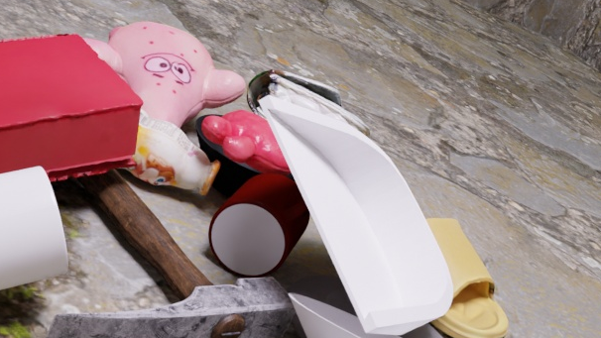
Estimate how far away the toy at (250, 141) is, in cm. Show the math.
Edge pixels: (200, 129), (288, 165)
Physical size: about 9.2 cm
Size in pixels = sqrt((288 - 200)^2 + (165 - 129)^2) = 95 px
Focal length: about 910 px
Distance = focal length * physical size / size in pixels = 910 * 9.2 / 95 = 88.1 cm
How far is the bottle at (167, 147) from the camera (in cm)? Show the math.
Edge pixels: (136, 137), (217, 174)
Physical size: about 8.5 cm
Size in pixels = sqrt((217 - 136)^2 + (174 - 137)^2) = 89 px
Distance = focal length * physical size / size in pixels = 910 * 8.5 / 89 = 86.9 cm
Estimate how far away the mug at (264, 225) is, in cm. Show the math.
Edge pixels: (296, 184), (218, 262)
Physical size: about 9.8 cm
Size in pixels = sqrt((296 - 218)^2 + (262 - 184)^2) = 110 px
Distance = focal length * physical size / size in pixels = 910 * 9.8 / 110 = 81.1 cm
